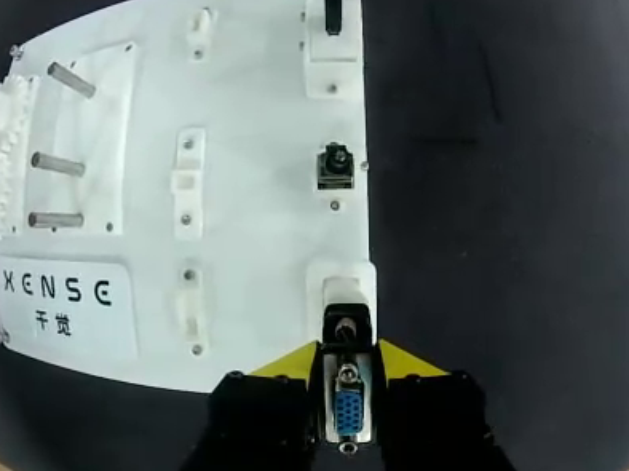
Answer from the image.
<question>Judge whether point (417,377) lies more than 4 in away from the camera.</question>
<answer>no</answer>
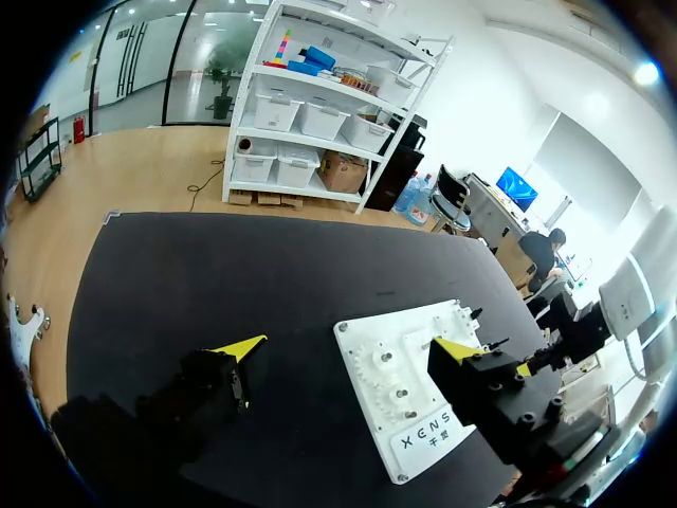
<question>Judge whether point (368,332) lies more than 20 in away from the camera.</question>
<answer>no</answer>
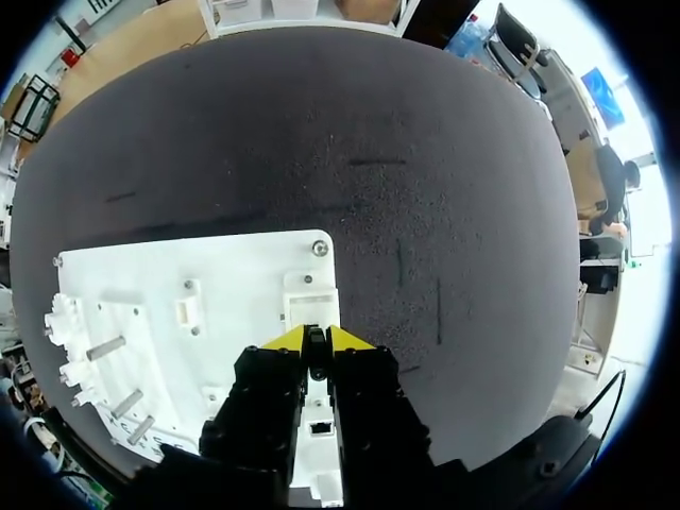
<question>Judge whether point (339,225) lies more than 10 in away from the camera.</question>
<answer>no</answer>
